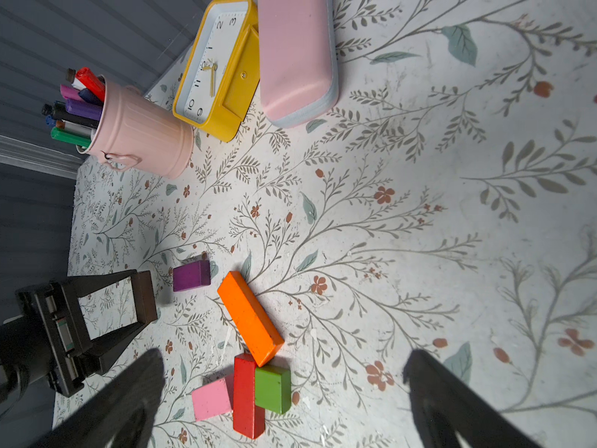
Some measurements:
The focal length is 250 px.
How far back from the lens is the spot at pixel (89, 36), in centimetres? About 41.2 cm
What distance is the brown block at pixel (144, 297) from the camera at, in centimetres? About 29.9 cm
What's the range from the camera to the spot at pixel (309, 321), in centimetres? About 22.7 cm
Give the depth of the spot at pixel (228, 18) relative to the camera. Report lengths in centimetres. About 30.7 cm
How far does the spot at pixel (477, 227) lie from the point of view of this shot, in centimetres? About 16.9 cm
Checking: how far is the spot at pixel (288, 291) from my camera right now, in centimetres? About 24.3 cm
